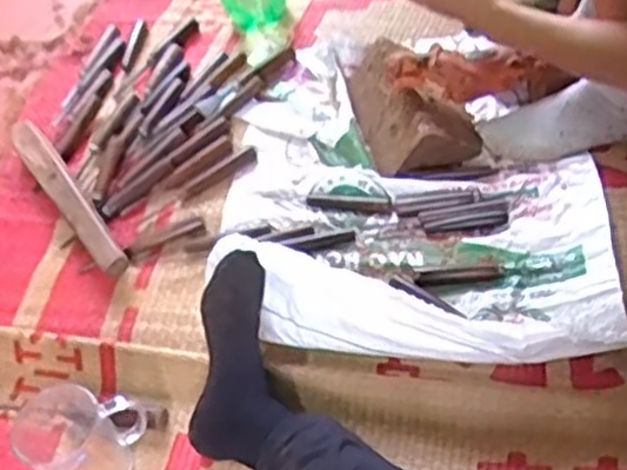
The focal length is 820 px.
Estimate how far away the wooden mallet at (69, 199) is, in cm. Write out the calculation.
Endpoints: (16, 122), (123, 272)
Real span ≈ 24.0 cm
Apparent span = √((123 − 16)² + (272 − 122)²) = 184 px
Depth = focal length × real span / apparent span = 820 × 24.0 / 184 = 107.0 cm
